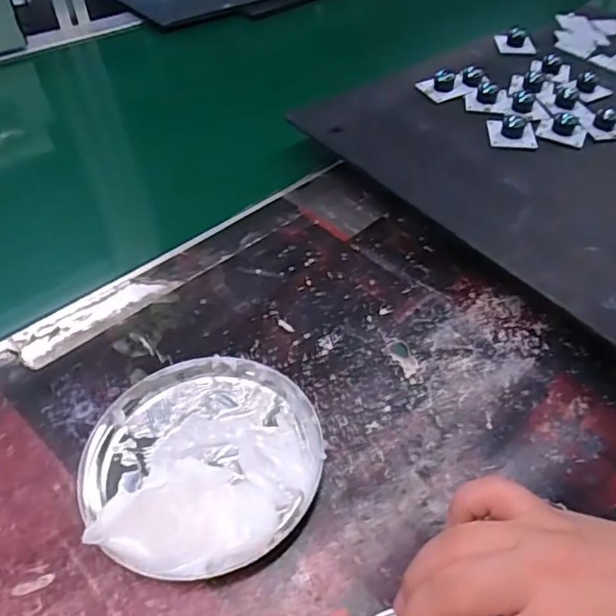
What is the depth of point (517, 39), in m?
0.640
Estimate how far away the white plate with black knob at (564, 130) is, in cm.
52.4
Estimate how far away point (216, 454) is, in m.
0.294
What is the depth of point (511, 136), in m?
0.503
